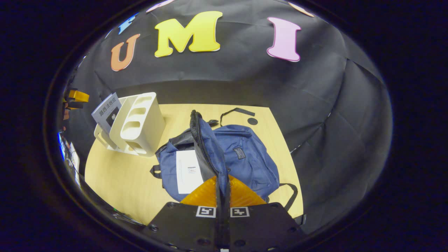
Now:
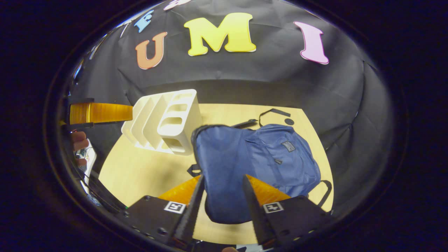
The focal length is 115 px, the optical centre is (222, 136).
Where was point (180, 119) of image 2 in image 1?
[139, 123]
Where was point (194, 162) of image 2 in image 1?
[156, 163]
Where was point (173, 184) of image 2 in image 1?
[139, 183]
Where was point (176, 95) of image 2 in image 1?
[138, 99]
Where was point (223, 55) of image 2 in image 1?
[188, 55]
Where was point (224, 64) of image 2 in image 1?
[187, 64]
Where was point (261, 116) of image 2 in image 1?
[223, 116]
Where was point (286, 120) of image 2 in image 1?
[249, 120]
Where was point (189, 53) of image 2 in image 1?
[156, 54]
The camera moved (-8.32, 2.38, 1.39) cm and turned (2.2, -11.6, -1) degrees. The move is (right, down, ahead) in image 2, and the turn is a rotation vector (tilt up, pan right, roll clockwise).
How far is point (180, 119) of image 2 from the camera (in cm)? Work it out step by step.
Same point in image 1: (139, 123)
Lens distortion: too large to triangulate
Depth ≈ 39.7 cm
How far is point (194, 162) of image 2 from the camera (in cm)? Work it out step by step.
Same point in image 1: (156, 163)
Lens distortion: too large to triangulate
Depth ≈ 43.1 cm
